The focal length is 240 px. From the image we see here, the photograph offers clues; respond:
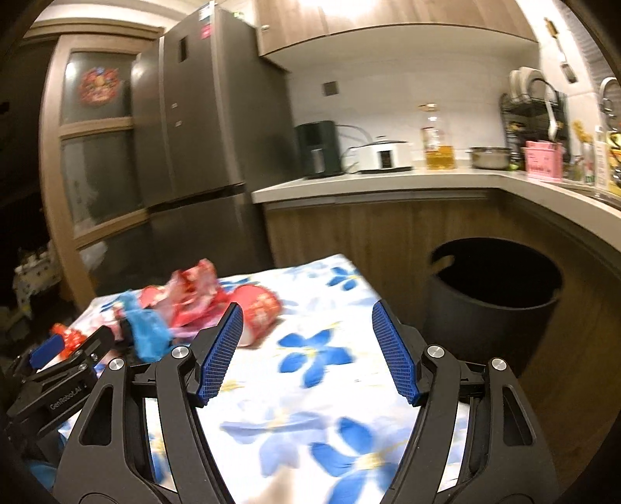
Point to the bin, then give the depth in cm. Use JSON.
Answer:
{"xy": [493, 287], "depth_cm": 33.2}

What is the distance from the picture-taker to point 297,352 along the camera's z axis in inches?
10.80

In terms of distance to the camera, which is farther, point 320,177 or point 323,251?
point 320,177

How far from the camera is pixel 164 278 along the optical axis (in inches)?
50.09

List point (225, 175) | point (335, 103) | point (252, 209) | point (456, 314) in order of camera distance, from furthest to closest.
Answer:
point (335, 103), point (252, 209), point (225, 175), point (456, 314)

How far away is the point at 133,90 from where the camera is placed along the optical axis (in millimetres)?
866

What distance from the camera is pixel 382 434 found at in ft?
0.492

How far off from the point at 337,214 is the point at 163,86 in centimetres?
104.9

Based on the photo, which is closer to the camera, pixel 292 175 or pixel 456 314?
pixel 456 314

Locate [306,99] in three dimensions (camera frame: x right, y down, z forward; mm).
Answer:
(-7, -906, 1256)

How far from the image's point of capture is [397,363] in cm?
7.1

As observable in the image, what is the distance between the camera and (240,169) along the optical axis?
88.6cm

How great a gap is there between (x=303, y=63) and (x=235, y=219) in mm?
1043

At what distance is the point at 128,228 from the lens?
106.7cm

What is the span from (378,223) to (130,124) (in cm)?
147.0

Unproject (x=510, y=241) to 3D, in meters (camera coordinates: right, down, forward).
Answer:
(0.352, -0.009, 0.298)

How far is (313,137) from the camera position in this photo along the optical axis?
110.8 cm

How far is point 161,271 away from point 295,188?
100.6 centimetres
